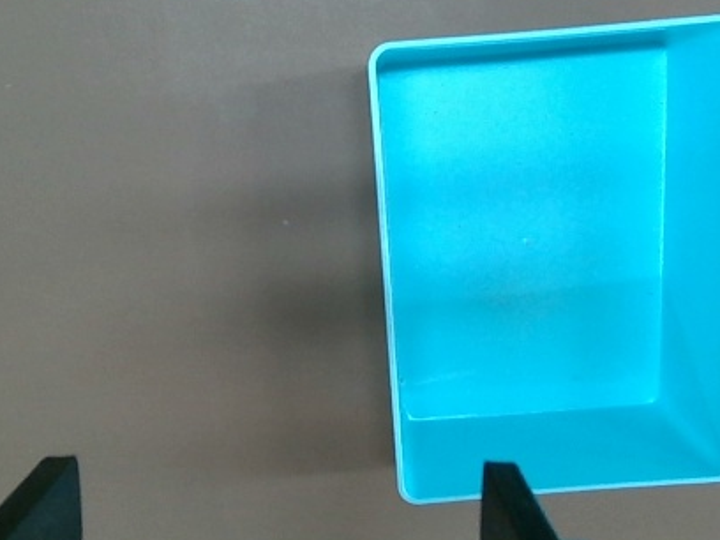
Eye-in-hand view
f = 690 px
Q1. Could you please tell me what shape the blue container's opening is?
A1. Rectangular with rounded corners

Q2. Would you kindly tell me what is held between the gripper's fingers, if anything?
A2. Nothing, the gripper is empty

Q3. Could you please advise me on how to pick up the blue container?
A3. Please grip it gently by one of its thin upright walls and keep it level while lifting.

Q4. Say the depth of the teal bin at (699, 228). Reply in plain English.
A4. Around 49.9 cm.

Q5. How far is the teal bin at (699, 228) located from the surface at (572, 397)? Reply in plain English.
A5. Somewhere around 17.7 cm.

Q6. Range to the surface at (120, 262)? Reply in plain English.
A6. Roughly 54.7 cm from the viewpoint.

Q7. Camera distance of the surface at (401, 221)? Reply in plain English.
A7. It's about 54.3 cm away.

